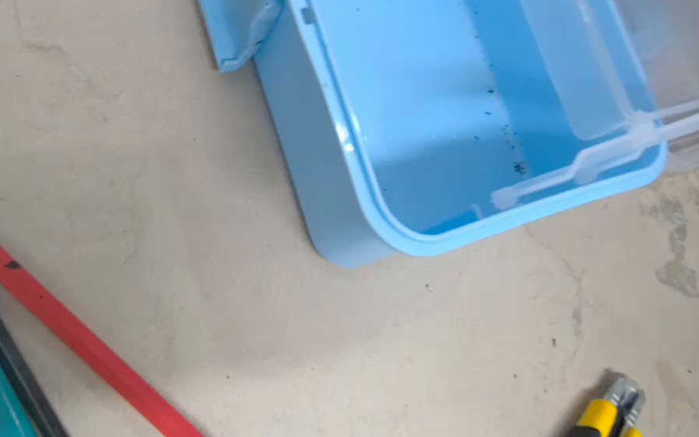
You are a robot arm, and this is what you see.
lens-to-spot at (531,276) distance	308 millimeters
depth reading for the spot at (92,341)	194 millimeters
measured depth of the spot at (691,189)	379 millimeters
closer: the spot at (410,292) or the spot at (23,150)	the spot at (23,150)
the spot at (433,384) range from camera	266 millimeters
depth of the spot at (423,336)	270 millimeters
